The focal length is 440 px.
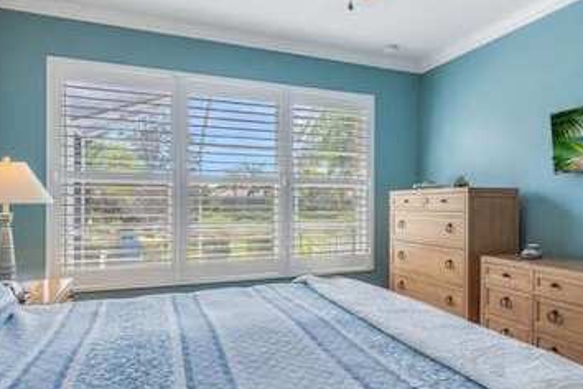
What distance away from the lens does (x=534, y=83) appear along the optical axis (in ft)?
10.1

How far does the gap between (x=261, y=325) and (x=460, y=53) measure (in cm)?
321

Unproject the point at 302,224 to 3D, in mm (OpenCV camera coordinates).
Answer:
(121, 288, 3987)

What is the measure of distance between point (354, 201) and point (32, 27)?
110 inches

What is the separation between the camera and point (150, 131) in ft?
11.9

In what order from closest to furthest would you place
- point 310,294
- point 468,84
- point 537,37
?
point 310,294 → point 537,37 → point 468,84

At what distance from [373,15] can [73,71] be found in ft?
7.24

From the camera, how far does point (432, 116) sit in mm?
4210

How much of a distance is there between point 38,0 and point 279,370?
328 cm

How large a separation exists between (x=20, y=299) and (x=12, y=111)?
59.3 inches

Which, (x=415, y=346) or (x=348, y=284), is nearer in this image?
(x=415, y=346)

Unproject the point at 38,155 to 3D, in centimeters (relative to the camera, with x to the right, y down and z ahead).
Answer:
(-175, -25, 339)

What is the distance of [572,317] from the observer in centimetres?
216

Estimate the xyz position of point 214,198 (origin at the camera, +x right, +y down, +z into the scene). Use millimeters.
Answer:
(-602, 50, 3747)

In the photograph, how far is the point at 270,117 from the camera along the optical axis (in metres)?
3.93

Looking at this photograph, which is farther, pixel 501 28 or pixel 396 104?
pixel 396 104

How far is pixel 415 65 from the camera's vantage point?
14.3ft

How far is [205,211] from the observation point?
146 inches

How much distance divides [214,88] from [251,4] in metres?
0.77

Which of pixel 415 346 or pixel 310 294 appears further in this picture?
pixel 310 294

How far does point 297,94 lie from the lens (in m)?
4.00

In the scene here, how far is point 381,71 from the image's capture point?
428cm

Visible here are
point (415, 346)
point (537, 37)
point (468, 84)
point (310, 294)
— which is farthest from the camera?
point (468, 84)
